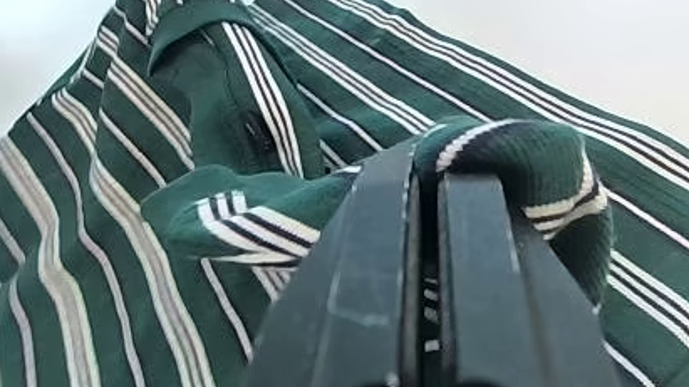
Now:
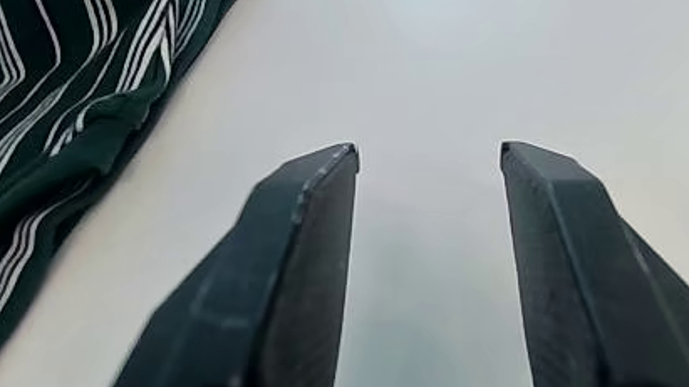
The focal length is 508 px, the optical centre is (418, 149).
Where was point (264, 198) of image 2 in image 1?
on the gripper
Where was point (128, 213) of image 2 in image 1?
hidden
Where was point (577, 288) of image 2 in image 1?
on the gripper
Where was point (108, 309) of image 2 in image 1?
out of view
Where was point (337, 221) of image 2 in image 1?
on the gripper
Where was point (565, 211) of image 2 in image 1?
on the gripper
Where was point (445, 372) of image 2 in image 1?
out of view
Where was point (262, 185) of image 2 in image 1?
on the gripper
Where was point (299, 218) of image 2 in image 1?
on the gripper
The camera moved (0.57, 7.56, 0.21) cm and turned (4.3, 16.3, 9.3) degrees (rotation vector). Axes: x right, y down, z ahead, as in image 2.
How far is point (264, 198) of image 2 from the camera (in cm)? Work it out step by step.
Same point in image 1: it moves with the camera, so can't triangulate
Estimated depth: about 7.2 cm
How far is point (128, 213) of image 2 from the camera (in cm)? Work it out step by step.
Same point in image 1: hidden, so can't triangulate
Estimated depth: about 15.8 cm
